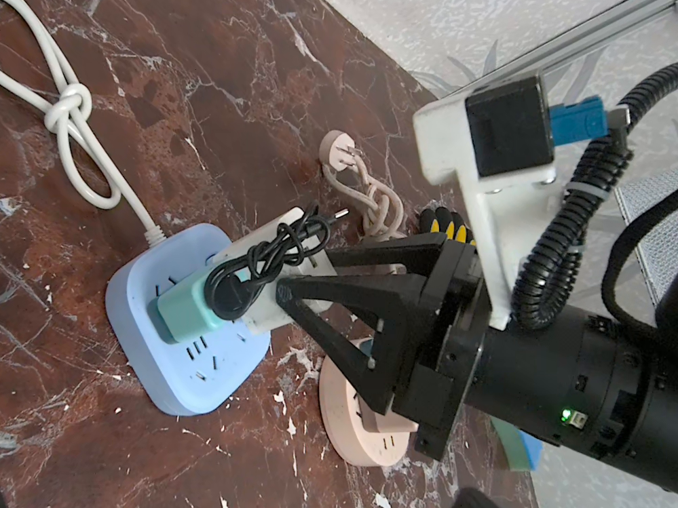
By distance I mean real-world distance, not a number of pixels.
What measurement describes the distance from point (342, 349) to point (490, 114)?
12.3 cm

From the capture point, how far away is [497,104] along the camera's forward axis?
0.19 m

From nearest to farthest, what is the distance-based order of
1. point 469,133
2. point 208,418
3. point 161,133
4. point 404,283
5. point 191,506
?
point 469,133
point 404,283
point 191,506
point 208,418
point 161,133

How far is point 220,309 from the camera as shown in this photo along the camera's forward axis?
0.700 ft

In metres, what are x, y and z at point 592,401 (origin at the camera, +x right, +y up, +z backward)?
(0.095, -0.055, -0.210)

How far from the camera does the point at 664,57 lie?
31.68 inches

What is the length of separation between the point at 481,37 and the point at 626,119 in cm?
69.7

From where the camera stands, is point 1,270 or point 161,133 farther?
point 161,133

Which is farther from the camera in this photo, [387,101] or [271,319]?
[387,101]

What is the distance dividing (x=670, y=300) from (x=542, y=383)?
0.169ft

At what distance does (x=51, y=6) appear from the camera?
0.27m

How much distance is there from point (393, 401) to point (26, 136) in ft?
0.80

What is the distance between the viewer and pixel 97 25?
29.4 centimetres

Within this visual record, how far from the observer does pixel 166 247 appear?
10.30 inches

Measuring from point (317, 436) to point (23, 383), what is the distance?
240mm

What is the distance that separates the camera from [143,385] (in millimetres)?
252

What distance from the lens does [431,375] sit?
0.669 feet

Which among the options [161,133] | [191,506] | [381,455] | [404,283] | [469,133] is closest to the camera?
[469,133]

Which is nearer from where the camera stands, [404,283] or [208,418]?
[404,283]

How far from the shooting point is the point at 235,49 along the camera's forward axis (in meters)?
0.42

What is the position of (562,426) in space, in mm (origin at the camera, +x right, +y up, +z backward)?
(88, -67, -216)

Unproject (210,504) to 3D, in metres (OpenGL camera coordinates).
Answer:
(-0.082, -0.148, -0.276)

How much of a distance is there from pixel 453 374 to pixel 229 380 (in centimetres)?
13.8
